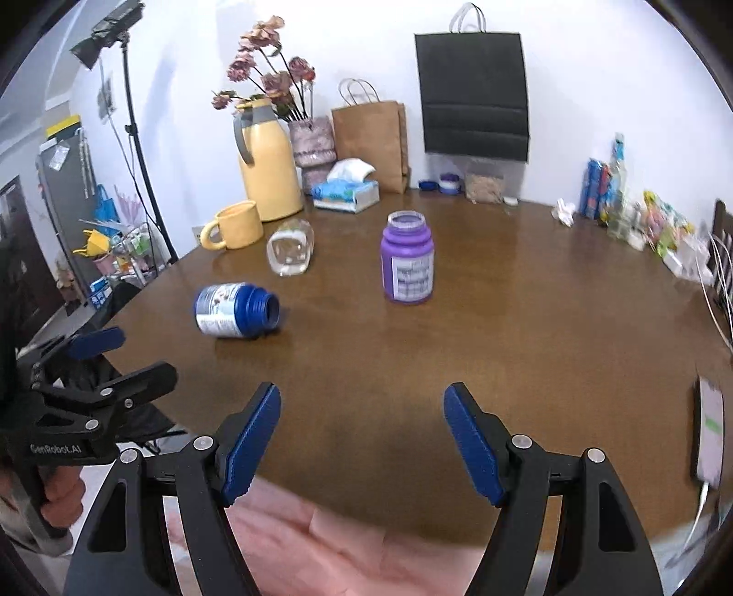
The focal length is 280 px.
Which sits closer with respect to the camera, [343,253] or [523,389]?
[523,389]

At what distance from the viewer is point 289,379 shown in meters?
0.268

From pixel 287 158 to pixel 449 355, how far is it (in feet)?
1.895

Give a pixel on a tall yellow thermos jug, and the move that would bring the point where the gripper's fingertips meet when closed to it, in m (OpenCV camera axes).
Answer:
(268, 161), offset (-0.215, -0.379, 0.425)

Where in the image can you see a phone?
[709, 433]

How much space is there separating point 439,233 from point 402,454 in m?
0.405

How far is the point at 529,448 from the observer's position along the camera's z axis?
67 millimetres

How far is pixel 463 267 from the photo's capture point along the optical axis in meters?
0.394

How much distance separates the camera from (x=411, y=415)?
0.224 metres

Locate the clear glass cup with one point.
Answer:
(291,248)

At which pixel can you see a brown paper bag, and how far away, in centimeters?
(371,142), 66.5 centimeters

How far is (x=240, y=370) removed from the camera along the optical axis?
282mm

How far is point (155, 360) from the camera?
30.4 centimetres

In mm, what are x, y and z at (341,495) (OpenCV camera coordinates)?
(-16, 136, 176)

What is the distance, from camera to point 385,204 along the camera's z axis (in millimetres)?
644

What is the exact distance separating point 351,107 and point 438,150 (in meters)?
0.283

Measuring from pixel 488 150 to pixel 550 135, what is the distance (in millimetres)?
233

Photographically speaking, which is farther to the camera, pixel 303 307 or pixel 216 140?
pixel 216 140

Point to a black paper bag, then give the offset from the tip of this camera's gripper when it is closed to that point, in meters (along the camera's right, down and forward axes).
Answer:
(474,90), offset (0.241, -0.513, 0.302)

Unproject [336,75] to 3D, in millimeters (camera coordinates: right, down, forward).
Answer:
(-73, -678, 600)

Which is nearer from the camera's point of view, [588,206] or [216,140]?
[588,206]

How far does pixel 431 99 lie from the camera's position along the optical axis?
492 mm

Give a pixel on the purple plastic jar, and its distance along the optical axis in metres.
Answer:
(407, 259), 0.300 metres
